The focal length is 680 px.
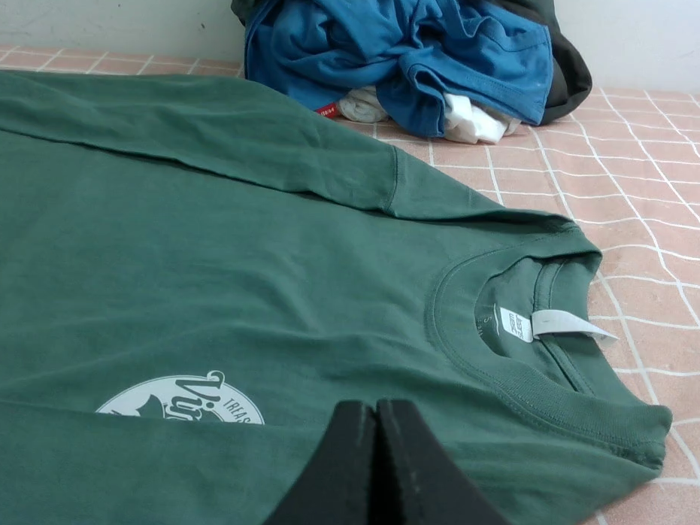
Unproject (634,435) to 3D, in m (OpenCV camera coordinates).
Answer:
(0.133, 0.081, 0.317)

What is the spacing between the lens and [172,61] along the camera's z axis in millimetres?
737

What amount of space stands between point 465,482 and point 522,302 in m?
0.33

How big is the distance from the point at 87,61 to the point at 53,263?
1.285ft

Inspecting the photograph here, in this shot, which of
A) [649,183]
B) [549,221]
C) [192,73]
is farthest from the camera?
[192,73]

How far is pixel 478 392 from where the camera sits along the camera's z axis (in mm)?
332

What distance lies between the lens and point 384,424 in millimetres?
103

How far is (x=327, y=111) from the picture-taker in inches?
23.97

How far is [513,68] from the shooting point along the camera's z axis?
0.57 meters

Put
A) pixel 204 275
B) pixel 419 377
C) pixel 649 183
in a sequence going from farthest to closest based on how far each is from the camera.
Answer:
pixel 649 183 → pixel 204 275 → pixel 419 377

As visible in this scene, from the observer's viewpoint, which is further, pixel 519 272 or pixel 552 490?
pixel 519 272

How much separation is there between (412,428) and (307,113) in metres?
0.47

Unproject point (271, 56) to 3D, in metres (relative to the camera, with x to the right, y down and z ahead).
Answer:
(-0.068, -0.177, 0.589)

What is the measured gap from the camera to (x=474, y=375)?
34.2cm

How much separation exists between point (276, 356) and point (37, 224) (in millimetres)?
195

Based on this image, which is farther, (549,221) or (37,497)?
(549,221)

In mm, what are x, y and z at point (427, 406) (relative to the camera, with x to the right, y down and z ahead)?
(38, 70, 332)

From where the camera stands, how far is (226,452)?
29.4 centimetres

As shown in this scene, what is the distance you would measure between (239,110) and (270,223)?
12.1 centimetres

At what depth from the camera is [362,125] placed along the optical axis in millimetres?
605

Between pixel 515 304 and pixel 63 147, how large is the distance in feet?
1.17

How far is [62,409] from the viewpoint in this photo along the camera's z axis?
0.993 ft

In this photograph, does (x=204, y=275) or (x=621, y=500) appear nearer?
(x=621, y=500)
